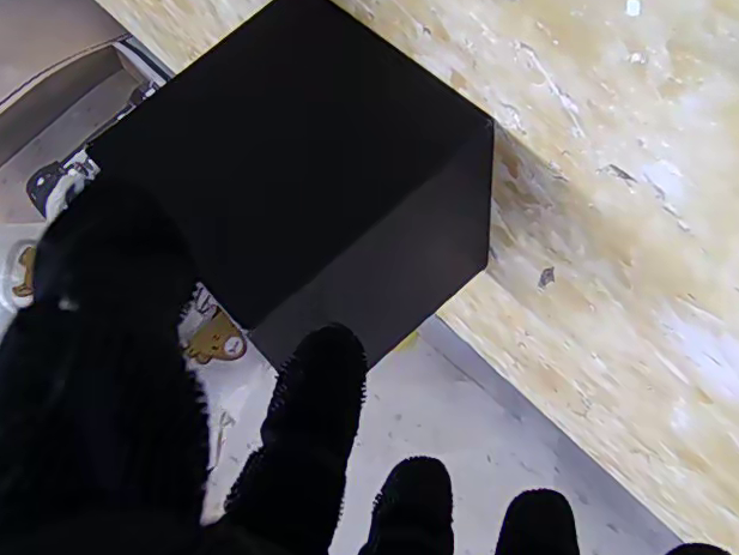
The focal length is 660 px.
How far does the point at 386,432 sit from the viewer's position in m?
0.62

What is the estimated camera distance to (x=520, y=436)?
608 millimetres

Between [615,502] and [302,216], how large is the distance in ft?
1.43

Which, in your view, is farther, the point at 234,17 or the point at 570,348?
the point at 234,17

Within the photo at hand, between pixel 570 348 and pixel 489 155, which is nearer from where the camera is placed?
pixel 489 155

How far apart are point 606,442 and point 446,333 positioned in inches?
8.28

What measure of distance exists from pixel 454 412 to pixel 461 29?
1.381 ft

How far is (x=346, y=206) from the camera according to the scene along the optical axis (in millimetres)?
294

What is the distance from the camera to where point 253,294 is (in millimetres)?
281

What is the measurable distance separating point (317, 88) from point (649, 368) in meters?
0.22

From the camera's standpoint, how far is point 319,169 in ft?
1.00

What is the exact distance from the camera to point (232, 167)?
312mm

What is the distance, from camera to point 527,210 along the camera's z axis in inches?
13.32

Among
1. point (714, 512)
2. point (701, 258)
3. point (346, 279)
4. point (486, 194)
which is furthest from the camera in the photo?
point (714, 512)

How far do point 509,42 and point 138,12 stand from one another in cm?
59.5

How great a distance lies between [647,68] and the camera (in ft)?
0.70

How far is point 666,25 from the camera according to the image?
0.646 feet

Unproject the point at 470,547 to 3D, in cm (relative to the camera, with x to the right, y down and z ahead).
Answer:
(8.7, 23.5, 56.3)

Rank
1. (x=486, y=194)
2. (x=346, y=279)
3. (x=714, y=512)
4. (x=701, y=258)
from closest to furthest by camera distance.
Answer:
(x=701, y=258), (x=346, y=279), (x=486, y=194), (x=714, y=512)

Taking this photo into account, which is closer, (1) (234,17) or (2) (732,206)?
(2) (732,206)

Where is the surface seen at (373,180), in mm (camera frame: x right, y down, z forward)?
(1, -43, 299)

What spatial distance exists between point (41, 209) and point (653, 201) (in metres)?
0.79

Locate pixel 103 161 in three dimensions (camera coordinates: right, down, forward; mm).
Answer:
(-134, -58, 326)
